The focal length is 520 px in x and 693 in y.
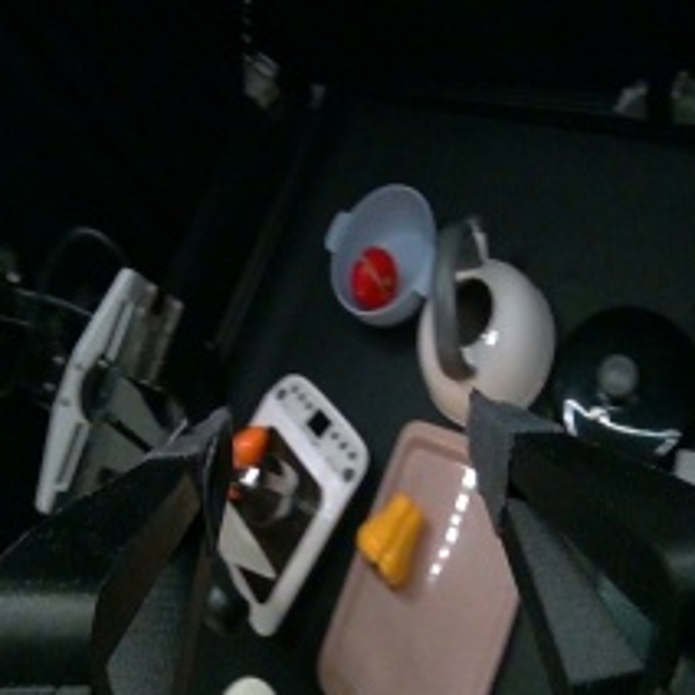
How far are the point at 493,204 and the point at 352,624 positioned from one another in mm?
355

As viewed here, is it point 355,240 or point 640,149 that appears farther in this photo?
point 355,240

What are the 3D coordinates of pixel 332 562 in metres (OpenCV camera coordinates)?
(-0.016, 0.166, 0.527)

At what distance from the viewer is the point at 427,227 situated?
0.544 m

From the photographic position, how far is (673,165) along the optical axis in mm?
471

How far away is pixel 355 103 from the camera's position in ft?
2.402

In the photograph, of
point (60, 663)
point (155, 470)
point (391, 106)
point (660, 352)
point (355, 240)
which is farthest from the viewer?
point (391, 106)

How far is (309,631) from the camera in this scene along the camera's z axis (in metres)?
0.517

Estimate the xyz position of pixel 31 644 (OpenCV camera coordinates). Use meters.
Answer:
(-0.043, 0.030, 0.067)

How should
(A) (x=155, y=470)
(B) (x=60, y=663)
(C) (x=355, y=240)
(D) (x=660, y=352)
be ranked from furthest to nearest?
(C) (x=355, y=240) → (D) (x=660, y=352) → (A) (x=155, y=470) → (B) (x=60, y=663)

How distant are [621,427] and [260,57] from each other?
0.649 m

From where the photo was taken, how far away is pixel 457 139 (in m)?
0.609

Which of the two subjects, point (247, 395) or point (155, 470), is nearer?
point (155, 470)

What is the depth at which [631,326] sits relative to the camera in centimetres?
43.7

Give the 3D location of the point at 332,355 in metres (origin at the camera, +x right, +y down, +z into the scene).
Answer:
(-0.018, 0.007, 0.610)

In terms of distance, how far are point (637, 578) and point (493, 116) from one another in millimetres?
562

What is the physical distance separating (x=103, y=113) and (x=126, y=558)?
0.691 m

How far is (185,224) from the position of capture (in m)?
0.777

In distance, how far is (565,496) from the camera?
0.098 m

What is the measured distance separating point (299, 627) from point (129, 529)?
48.0cm

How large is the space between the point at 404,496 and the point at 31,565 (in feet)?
1.387

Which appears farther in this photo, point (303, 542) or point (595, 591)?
point (303, 542)

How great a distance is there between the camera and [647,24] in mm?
436
